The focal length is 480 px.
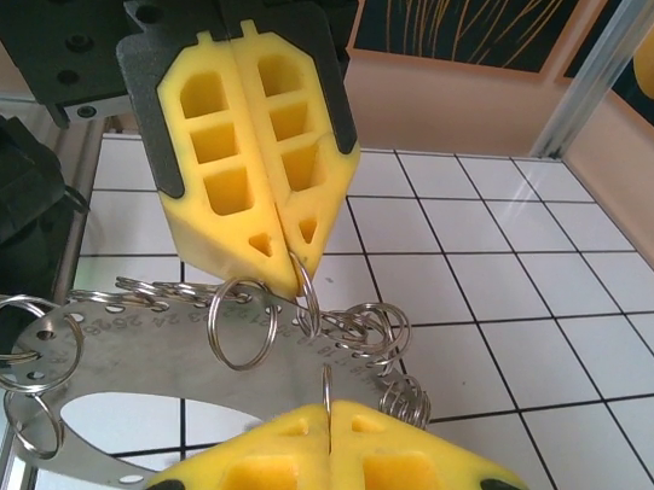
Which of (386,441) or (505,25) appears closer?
(386,441)

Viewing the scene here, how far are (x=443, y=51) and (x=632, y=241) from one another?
0.38 metres

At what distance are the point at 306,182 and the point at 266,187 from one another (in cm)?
1.6

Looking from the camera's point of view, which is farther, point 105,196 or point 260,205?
point 105,196

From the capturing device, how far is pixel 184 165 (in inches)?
4.29

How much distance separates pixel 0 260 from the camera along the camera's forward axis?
0.37 metres

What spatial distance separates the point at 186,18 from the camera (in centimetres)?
11.3

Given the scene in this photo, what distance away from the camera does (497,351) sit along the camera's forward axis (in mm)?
487

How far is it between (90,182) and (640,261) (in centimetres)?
70.6

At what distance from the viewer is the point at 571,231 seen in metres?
0.66

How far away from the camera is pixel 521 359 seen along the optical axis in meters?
0.49

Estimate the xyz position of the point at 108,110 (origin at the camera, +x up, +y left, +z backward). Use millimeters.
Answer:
(44, 72, -155)

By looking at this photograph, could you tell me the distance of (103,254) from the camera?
1.538 ft

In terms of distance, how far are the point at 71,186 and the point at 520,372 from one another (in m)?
0.52

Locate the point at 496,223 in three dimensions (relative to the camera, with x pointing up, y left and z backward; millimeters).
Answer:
(28, -225, -638)

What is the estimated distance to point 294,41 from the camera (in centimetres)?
11.8

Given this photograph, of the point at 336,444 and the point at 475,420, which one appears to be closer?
the point at 336,444
